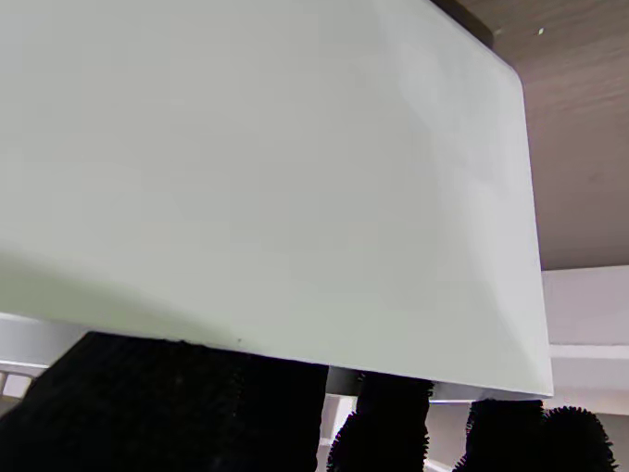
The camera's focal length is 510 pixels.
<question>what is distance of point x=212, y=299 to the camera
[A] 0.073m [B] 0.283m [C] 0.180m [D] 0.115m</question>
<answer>[A] 0.073m</answer>
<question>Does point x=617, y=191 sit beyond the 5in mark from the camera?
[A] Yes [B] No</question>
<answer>[A] Yes</answer>
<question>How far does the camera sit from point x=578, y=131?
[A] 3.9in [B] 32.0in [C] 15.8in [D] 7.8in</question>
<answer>[D] 7.8in</answer>
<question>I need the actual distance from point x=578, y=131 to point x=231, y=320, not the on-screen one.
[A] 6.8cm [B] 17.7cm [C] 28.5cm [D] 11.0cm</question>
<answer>[B] 17.7cm</answer>
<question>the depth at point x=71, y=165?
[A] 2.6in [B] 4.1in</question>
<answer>[A] 2.6in</answer>
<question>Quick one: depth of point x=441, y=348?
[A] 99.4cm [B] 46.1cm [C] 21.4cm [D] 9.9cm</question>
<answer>[D] 9.9cm</answer>
